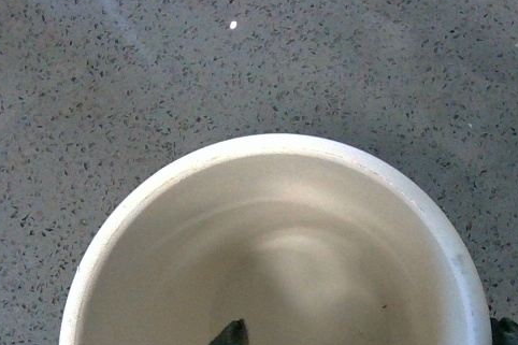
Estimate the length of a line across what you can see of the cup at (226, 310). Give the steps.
True size ~ 9.3 cm
Opposite edges: (65, 310), (487, 310)
Size in the image = 487 - 65 = 422 px
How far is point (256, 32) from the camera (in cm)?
20.4
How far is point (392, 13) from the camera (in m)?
0.204
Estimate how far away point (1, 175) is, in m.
0.194
